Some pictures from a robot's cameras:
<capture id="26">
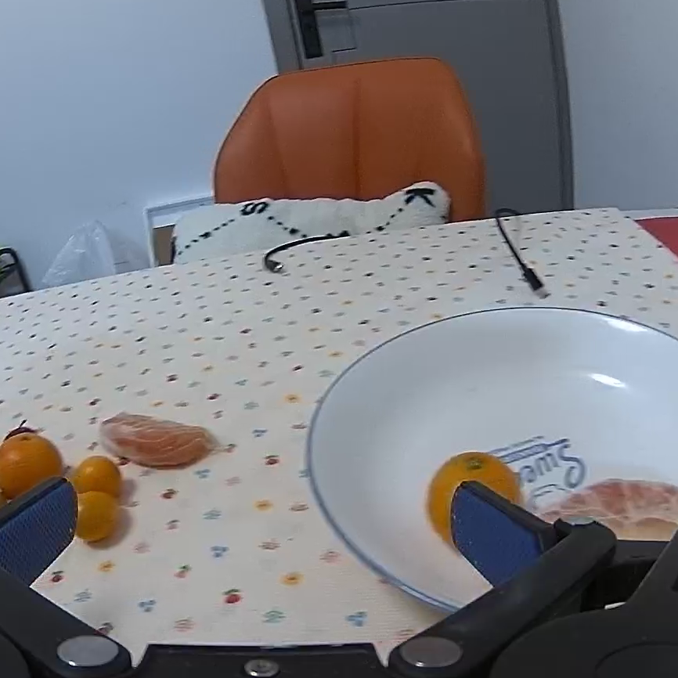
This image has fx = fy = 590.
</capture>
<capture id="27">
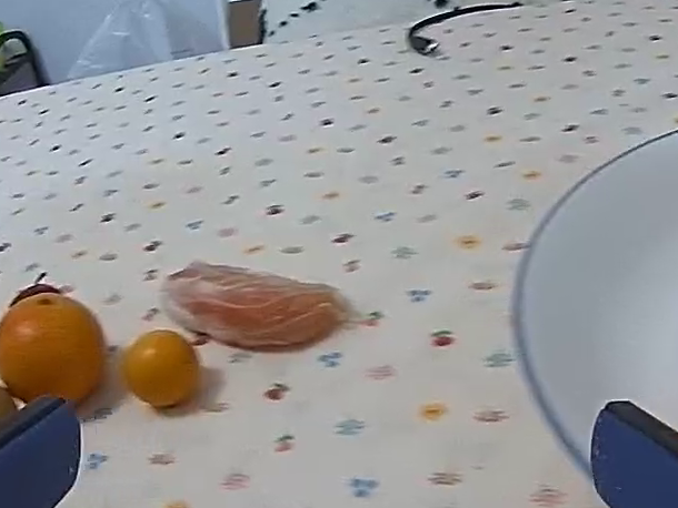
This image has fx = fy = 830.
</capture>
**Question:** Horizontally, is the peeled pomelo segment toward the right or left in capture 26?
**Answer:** Left

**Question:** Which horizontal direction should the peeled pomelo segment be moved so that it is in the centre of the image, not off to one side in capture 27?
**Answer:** Right

